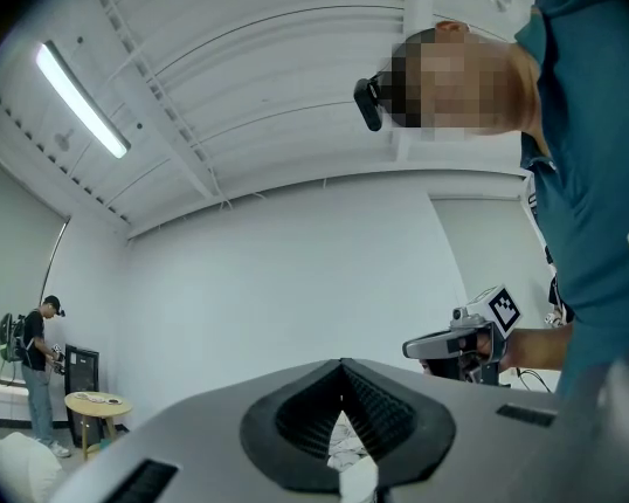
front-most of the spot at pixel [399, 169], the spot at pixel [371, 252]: spot at pixel [371, 252]
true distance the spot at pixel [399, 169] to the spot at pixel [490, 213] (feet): 3.8
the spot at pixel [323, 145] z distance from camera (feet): 5.1
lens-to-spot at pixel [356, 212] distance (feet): 5.0
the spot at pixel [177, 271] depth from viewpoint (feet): 5.7
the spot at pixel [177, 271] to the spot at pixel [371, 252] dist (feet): 6.6
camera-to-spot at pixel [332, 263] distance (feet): 4.4
